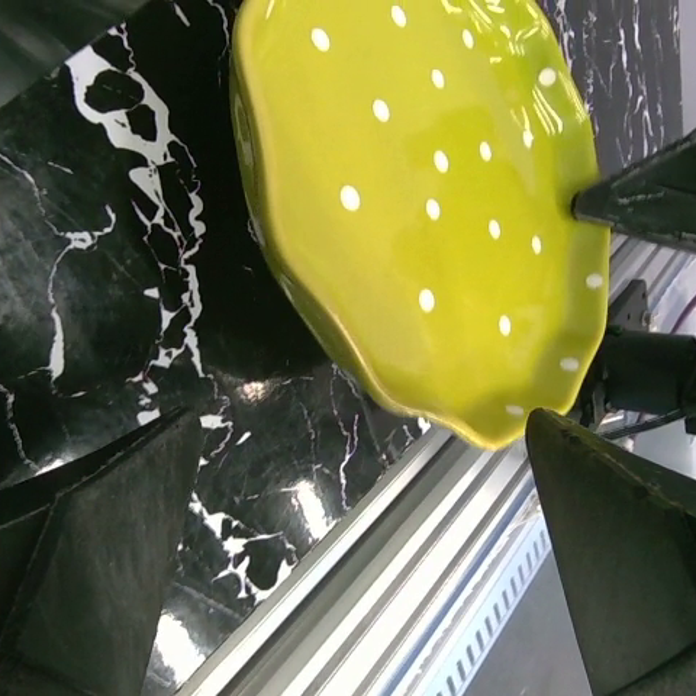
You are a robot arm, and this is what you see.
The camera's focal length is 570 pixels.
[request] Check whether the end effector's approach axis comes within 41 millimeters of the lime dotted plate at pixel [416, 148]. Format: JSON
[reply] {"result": true}
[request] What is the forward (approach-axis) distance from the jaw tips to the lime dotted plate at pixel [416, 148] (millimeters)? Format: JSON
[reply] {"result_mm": 103}
